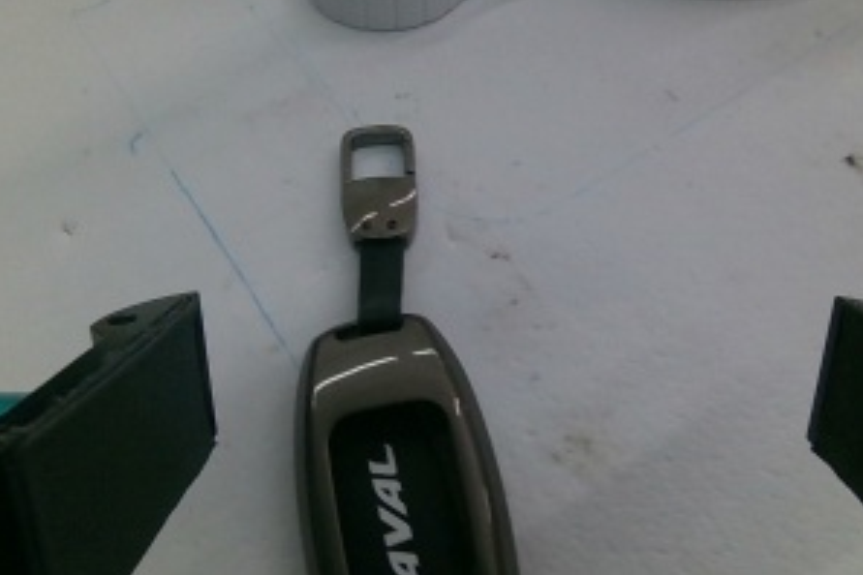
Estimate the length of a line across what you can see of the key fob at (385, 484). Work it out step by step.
Actual size ≈ 3.9 cm
Edges: (302, 497), (494, 468)
Apparent size = √((494 − 302)² + (497 − 468)²) = 194 px
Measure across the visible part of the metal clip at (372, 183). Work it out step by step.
Actual size ≈ 1.9 cm
Edges: (345, 185), (414, 181)
Apparent size = √((414 − 345)² + (185 − 181)²) = 69 px
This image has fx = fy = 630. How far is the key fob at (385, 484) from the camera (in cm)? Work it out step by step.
Distance from the camera = focal length × actual size / apparent size = 630 × 3.9 / 194 = 12.7 cm
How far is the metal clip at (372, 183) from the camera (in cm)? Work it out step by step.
Distance from the camera = focal length × actual size / apparent size = 630 × 1.9 / 69 = 17.3 cm
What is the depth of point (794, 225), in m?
0.18
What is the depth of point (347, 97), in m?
0.20
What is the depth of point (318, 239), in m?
0.17
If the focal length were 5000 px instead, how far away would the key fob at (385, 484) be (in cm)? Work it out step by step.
Distance from the camera = focal length × actual size / apparent size = 5000 × 3.9 / 194 = 100.5 cm
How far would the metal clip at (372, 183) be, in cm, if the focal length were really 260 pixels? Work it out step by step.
Distance from the camera = focal length × actual size / apparent size = 260 × 1.9 / 69 = 7.2 cm
